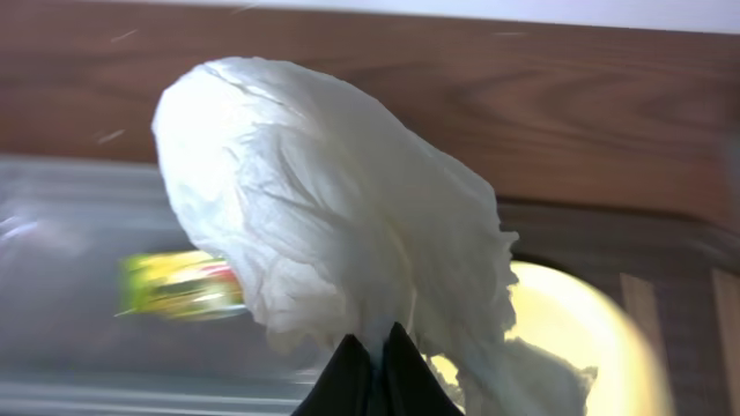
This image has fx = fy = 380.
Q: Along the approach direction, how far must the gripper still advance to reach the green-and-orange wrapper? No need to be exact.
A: Approximately 16cm
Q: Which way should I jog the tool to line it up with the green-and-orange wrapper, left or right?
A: Left
